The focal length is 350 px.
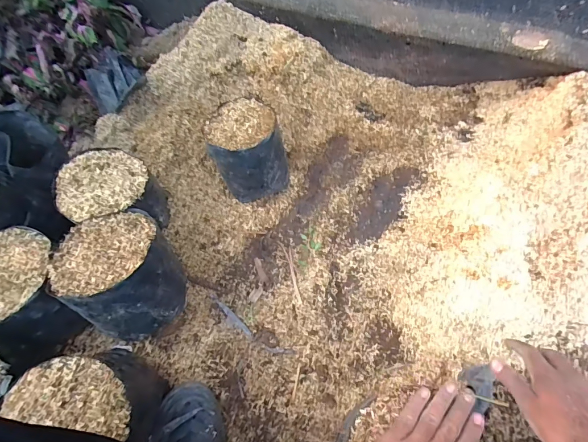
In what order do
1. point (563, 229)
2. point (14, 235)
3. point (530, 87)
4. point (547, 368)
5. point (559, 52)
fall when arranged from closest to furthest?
point (547, 368) → point (14, 235) → point (563, 229) → point (559, 52) → point (530, 87)

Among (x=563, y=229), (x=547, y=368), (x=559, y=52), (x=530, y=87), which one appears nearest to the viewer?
(x=547, y=368)

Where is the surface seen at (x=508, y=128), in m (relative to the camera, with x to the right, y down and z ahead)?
(0.510, -0.220, 0.830)

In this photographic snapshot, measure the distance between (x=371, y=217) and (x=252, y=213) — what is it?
10.42 inches

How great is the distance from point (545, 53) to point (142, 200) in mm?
839

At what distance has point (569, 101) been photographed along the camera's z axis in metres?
0.69

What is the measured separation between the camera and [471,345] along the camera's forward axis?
1.966 ft

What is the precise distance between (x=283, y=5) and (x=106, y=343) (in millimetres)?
851

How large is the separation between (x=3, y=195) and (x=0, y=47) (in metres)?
0.79

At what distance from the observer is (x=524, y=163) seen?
719 mm

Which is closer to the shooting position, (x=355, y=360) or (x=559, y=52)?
(x=355, y=360)

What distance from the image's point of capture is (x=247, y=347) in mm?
633

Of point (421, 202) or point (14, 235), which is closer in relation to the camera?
point (14, 235)

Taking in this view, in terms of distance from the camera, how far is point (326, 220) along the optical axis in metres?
0.77

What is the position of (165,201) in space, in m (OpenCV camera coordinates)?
(-0.265, -0.040, 0.720)

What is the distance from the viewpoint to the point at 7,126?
0.73 m

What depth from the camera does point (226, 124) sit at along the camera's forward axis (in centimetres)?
71.1

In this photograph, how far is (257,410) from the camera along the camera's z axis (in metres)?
0.58

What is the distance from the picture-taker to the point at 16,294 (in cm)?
52.0

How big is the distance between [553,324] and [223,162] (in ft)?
2.18

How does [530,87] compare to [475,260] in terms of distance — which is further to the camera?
[530,87]

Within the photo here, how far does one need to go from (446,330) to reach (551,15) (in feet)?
2.02

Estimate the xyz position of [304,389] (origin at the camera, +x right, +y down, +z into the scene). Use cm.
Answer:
(1.7, 28.0, 57.9)
